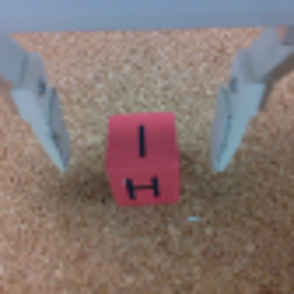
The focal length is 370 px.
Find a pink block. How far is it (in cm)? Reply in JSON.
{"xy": [141, 159], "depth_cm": 17.1}
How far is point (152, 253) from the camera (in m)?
0.181
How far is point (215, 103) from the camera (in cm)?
23.5
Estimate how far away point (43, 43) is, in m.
0.277
